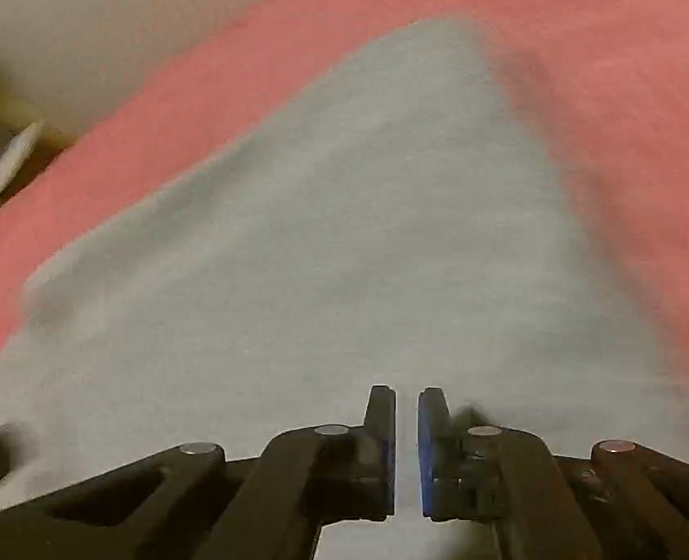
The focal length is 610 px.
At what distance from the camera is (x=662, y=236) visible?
0.660 feet

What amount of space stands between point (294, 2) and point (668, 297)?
43.2 centimetres

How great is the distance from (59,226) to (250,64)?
22.5cm

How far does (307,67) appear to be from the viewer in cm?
41.4

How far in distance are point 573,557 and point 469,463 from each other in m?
0.036

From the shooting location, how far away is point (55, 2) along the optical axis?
164.4 centimetres

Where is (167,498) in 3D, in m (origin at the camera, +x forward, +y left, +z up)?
(0.078, 0.024, -0.029)

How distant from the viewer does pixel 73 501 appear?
0.076 metres

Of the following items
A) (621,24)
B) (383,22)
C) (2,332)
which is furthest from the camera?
(2,332)

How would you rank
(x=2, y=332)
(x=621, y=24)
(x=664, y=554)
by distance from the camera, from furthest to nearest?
(x=2, y=332) → (x=621, y=24) → (x=664, y=554)

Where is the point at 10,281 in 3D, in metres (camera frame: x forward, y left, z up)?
(0.526, 0.316, -0.003)

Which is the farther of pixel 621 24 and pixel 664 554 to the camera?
pixel 621 24

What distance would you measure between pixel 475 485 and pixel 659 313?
0.415 feet

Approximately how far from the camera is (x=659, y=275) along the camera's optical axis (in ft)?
0.639

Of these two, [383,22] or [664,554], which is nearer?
[664,554]

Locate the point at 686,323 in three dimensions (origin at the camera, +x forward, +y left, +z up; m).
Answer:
(0.179, -0.110, -0.015)

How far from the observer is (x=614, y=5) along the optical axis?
28.1 centimetres

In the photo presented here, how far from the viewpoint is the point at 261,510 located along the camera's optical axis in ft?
0.245

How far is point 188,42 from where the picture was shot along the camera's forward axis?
179.8 cm

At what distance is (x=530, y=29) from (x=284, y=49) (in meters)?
0.214

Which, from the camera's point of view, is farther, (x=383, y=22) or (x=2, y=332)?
(x=2, y=332)

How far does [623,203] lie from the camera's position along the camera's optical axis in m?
0.218

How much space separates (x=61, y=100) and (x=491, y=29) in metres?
1.917
